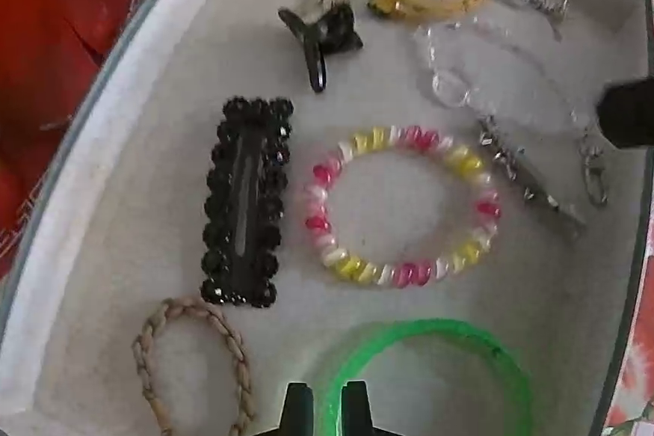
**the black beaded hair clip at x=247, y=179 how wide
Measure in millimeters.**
27

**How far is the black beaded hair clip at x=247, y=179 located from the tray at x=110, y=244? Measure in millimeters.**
60

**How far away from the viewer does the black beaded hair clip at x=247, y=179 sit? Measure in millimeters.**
159

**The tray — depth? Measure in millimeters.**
164

